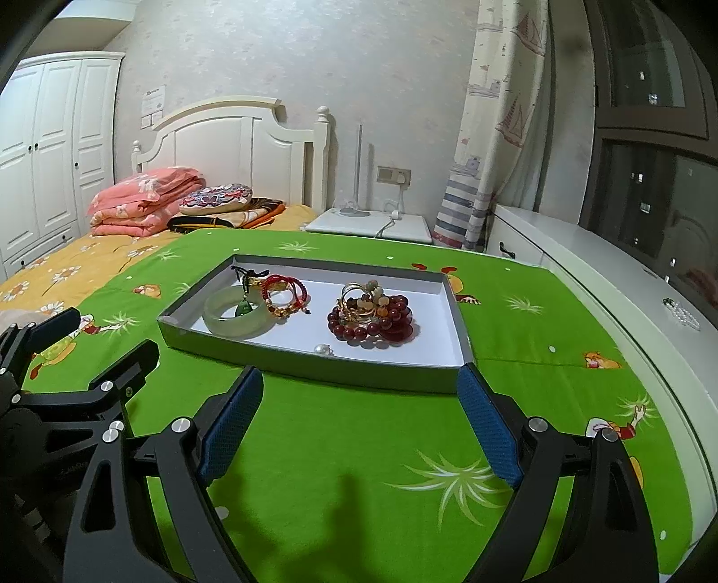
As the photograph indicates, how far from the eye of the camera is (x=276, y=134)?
4.173ft

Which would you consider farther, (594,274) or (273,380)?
(594,274)

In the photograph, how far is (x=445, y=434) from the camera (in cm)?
18.1

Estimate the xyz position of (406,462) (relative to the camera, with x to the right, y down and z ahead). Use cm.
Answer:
(3.1, 11.2, 16.1)

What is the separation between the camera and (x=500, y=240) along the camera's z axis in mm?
814

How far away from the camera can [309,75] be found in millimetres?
1122

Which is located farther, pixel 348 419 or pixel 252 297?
pixel 252 297

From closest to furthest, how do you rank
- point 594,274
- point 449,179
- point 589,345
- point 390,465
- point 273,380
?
point 390,465, point 273,380, point 589,345, point 594,274, point 449,179

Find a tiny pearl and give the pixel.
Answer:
(321,349)

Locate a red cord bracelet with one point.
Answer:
(287, 294)

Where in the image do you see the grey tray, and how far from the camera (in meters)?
[359, 375], 0.210 meters

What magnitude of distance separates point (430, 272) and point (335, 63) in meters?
1.421

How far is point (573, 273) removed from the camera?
1.338 ft

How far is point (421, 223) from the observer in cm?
129.6

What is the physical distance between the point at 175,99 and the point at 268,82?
0.758 m

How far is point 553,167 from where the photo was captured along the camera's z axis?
765 mm

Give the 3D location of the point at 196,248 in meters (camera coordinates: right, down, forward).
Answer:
(-0.321, -0.094, 0.466)

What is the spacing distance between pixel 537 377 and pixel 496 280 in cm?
22.5

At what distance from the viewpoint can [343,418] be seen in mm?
192

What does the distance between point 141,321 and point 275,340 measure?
0.186 m
